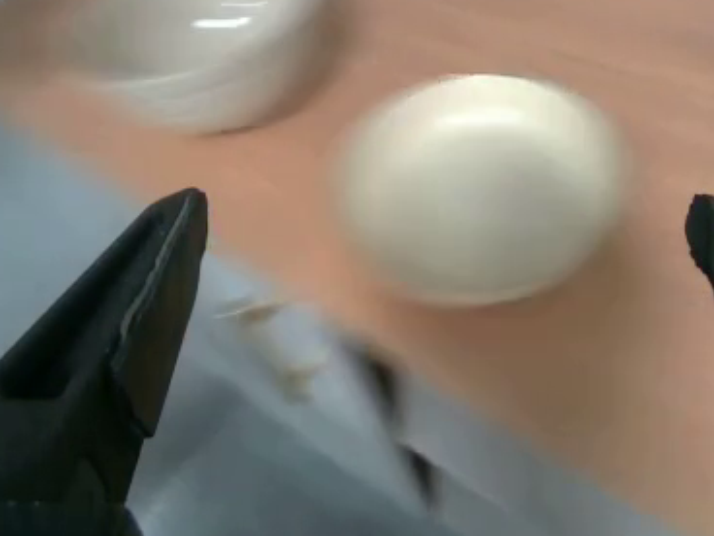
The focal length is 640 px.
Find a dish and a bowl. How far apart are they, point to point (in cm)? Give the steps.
Dish: pixel (480, 185), depth: about 30.7 cm
Bowl: pixel (206, 4), depth: about 42.1 cm
Offset across the image: about 21.1 cm
Depth offset = 42.1 - 30.7 = 11.4 cm
Straight-line distance = sqrt(offset across the image^2 + depth offset^2) = sqrt(21.1^2 + 11.4^2) = 24.0 cm
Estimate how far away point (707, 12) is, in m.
0.37
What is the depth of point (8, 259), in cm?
71.0
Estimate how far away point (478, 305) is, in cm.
26.6
